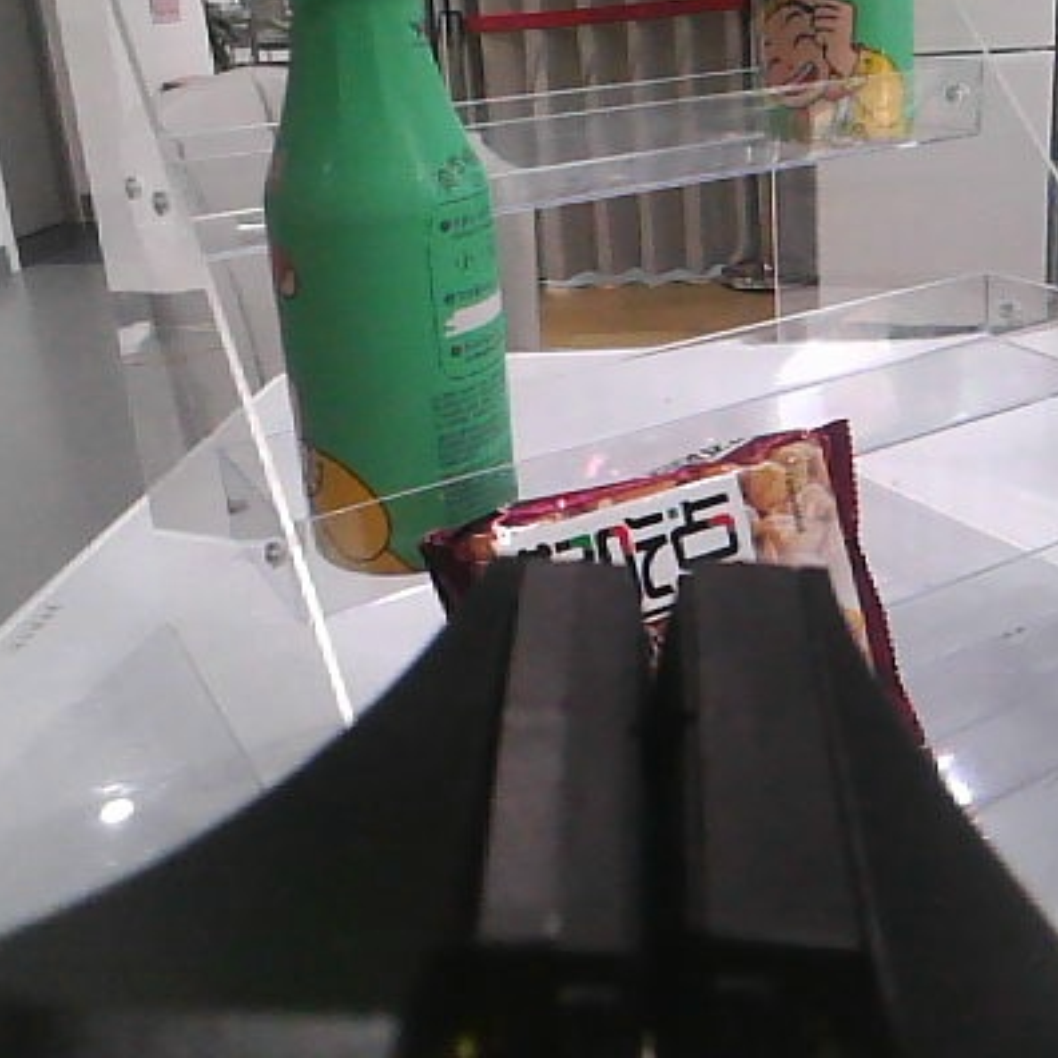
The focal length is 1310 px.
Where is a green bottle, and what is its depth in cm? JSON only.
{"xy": [380, 231], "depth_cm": 36.3}
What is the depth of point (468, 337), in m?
0.383
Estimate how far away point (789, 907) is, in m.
0.071
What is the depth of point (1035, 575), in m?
0.590
